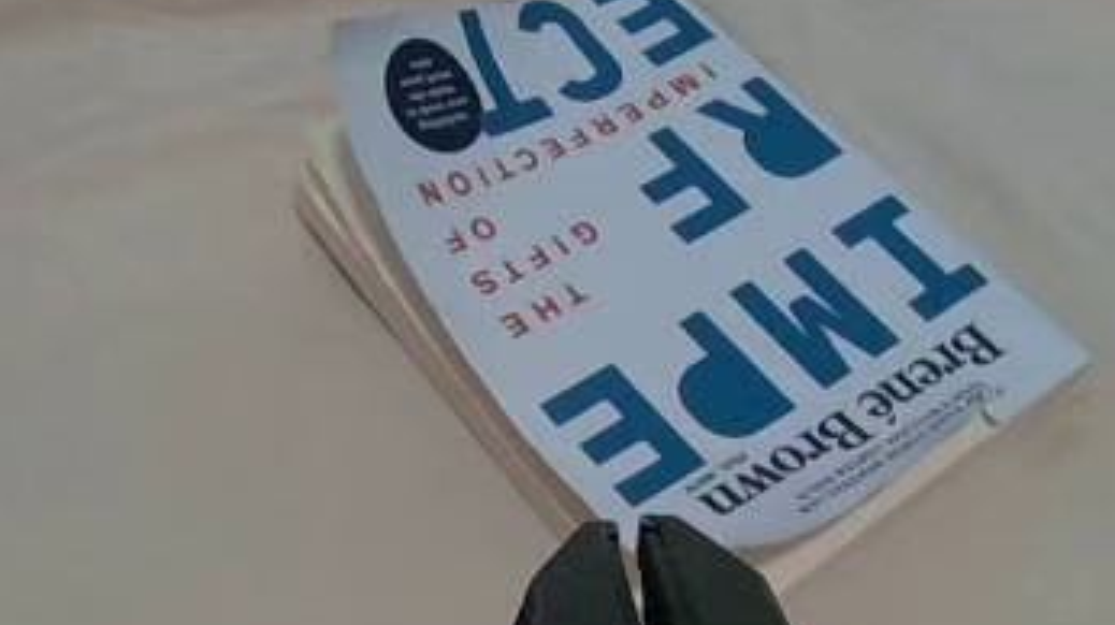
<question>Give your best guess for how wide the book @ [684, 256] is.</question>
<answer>19.6 centimetres</answer>
